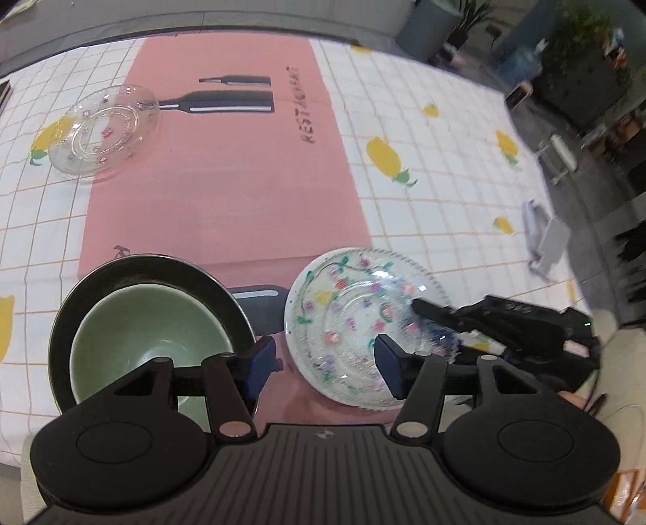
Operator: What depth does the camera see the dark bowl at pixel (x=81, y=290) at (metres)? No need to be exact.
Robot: 0.12
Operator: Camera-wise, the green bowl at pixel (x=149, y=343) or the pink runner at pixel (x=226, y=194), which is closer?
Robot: green bowl
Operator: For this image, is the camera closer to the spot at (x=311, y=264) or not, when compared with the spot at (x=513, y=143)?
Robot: yes
